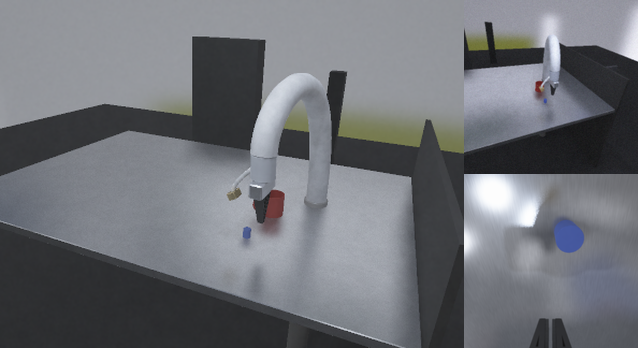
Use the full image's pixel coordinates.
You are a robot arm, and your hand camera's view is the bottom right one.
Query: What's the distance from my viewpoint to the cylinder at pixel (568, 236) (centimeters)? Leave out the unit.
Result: 11
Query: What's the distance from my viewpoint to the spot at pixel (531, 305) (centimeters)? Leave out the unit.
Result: 19
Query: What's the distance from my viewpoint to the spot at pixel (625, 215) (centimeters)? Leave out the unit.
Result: 13
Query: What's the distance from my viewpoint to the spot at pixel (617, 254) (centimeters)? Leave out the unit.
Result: 15
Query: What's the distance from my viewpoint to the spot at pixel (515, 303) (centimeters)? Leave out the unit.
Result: 19
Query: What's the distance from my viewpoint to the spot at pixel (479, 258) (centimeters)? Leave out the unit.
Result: 15
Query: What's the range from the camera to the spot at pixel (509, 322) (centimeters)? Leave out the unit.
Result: 20
